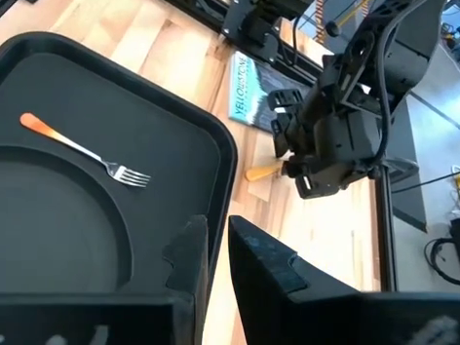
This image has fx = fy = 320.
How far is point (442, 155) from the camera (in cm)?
267.7
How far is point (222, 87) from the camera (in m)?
0.574
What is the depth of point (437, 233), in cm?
219.0
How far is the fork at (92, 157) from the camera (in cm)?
39.4
